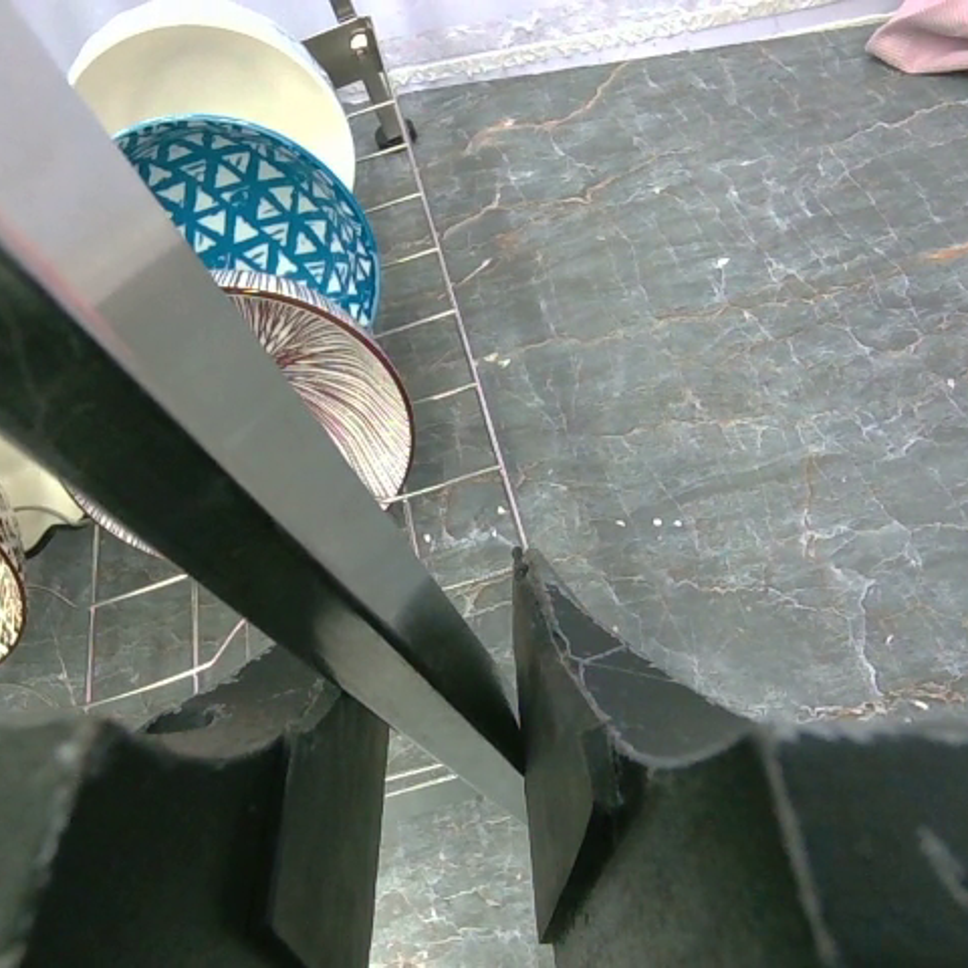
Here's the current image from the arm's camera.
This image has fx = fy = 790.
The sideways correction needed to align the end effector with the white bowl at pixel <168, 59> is 10.5 centimeters left.
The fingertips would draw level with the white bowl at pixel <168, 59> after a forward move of 22.3 centimeters.
